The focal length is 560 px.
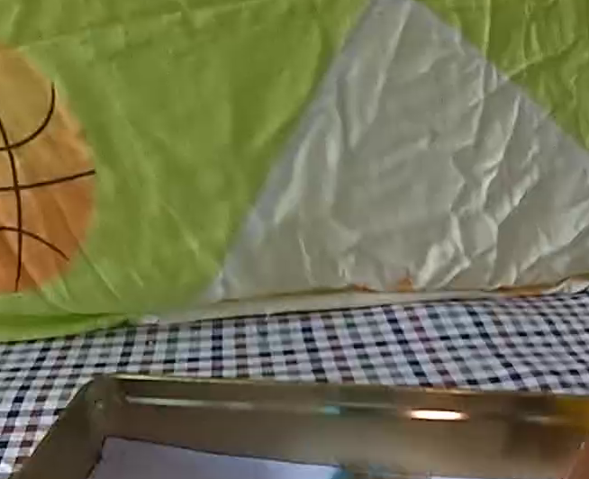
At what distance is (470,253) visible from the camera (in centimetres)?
36.4

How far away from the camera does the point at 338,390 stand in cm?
20.0

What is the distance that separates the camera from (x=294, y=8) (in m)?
0.29

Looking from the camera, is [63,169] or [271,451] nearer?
[271,451]

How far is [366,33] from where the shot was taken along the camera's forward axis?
302 mm

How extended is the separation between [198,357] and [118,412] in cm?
10.6

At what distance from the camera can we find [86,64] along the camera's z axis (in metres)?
0.27

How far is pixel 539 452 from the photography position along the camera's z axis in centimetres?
19.8

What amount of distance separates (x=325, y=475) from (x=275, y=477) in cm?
2.1

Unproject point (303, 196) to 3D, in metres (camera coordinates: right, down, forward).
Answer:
(0.005, -0.025, 0.323)

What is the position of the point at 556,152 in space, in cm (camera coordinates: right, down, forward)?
(18.1, -6.9, 35.6)

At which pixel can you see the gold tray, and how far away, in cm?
[477,409], 19.6 cm

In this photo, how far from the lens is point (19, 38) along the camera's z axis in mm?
252

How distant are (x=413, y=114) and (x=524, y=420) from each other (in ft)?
0.64

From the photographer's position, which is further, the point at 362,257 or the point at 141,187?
the point at 362,257

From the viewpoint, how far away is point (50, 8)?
0.25 m

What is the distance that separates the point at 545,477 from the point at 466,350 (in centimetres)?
12.4

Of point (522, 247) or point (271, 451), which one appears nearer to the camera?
point (271, 451)
